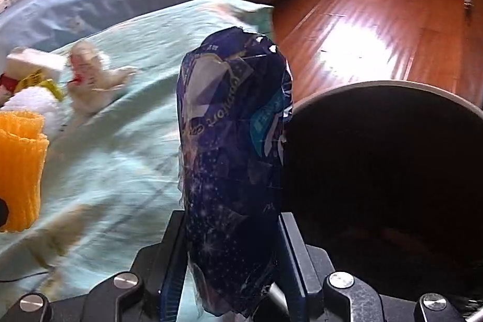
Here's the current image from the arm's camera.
The round dark bin at 403,181 is the destination. Which way should the blue plastic wrapper at 235,82 be pushed: left or right?
Right
Is the blue plastic wrapper at 235,82 over 2 cm across?
Yes
which direction in depth does the round dark bin at 403,181 travel to get to the blue plastic wrapper at 235,82: farther from the camera or closer to it?
Closer
